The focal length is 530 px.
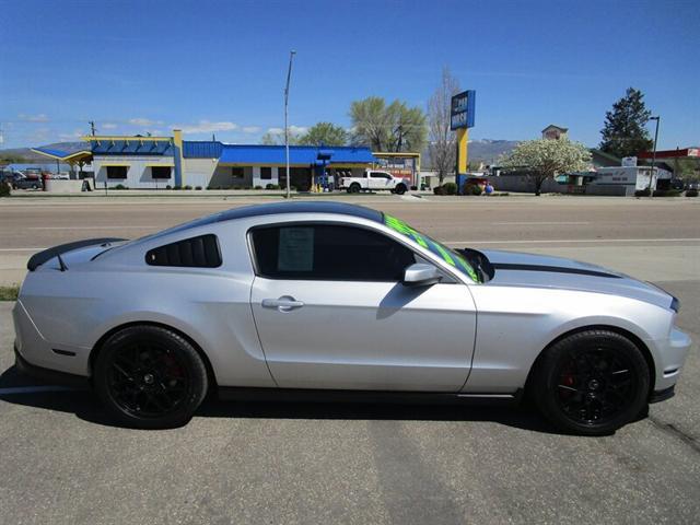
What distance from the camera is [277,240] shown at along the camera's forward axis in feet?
10.9

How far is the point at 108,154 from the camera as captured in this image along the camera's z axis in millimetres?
54750

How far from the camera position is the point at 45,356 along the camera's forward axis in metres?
3.35

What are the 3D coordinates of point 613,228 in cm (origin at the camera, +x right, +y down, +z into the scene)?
(800, -105, 1603)

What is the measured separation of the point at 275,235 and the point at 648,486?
2.50 meters

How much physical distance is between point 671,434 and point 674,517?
939mm

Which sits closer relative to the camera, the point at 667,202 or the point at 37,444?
the point at 37,444

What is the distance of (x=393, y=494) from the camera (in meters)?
2.69

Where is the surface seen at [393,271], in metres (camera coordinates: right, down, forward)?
(0.27, 0.06, 3.26)

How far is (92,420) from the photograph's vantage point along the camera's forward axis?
11.4ft

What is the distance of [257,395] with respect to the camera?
332cm

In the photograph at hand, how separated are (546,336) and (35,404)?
11.4 ft

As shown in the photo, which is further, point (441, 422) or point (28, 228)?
point (28, 228)

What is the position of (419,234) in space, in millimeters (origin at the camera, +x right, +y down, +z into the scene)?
(504, -203, 3826)

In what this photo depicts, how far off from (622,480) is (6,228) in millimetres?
16621

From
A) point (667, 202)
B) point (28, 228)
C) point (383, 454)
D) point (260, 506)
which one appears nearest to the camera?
point (260, 506)

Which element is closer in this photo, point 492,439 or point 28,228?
point 492,439

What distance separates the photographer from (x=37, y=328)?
333 cm

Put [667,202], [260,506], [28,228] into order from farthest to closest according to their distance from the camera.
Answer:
1. [667,202]
2. [28,228]
3. [260,506]

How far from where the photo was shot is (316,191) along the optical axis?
48031mm

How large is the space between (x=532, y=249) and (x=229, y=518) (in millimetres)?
9531

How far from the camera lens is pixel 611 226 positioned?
53.6ft

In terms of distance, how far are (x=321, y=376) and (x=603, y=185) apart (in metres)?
60.4
